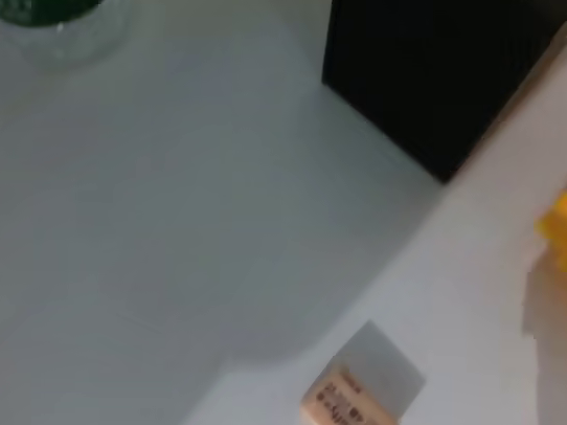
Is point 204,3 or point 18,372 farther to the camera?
point 204,3

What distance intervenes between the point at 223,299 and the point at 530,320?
0.122 meters

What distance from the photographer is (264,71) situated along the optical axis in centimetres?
27.5

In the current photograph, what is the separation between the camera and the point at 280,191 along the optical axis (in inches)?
10.29

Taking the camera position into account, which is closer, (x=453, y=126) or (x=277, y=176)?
(x=453, y=126)

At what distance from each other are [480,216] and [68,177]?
169mm

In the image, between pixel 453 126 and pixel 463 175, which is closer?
pixel 453 126

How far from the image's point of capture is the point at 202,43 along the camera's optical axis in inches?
10.93

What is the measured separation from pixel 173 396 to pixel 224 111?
0.117 metres

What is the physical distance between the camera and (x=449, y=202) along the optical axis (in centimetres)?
26.1

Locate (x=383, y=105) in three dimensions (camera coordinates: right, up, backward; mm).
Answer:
(39, 42, -250)

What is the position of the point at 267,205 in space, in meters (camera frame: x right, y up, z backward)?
(-0.007, 0.003, -0.260)

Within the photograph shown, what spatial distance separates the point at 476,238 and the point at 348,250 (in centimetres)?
5.3

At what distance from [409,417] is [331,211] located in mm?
85

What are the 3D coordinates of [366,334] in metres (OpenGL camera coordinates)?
(0.033, -0.048, -0.246)

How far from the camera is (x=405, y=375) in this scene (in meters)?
0.242

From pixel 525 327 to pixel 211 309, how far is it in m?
0.124

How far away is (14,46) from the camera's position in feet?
0.892

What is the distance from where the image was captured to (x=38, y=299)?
248mm

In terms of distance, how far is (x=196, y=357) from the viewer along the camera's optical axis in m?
0.243

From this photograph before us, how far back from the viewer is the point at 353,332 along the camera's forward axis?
0.246 m
